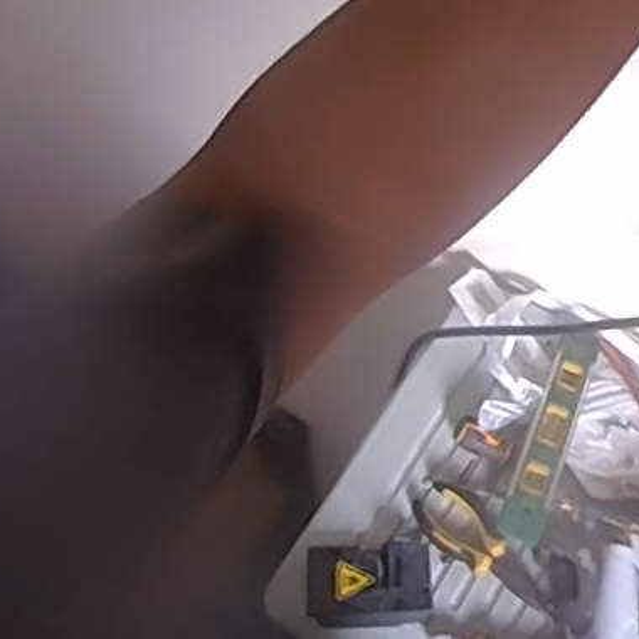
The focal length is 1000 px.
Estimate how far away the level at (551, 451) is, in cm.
92.6
